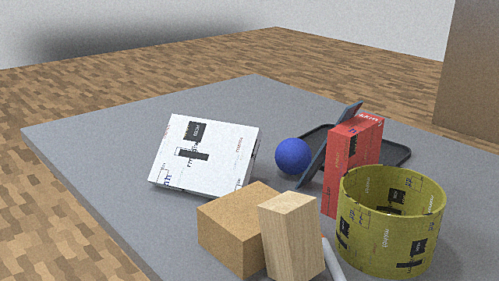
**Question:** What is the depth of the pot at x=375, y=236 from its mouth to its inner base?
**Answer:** 8.8 cm.

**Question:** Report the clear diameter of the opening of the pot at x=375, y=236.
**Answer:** 12.6 cm.

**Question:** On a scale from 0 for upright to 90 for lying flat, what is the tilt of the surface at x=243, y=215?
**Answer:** 90 deg.

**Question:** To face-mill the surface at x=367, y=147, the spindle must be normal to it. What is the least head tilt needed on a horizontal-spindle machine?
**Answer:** 0 deg.

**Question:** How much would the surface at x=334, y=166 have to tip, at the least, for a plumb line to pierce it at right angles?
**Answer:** 90 deg.

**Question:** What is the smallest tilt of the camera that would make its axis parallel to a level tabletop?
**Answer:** 25 deg.

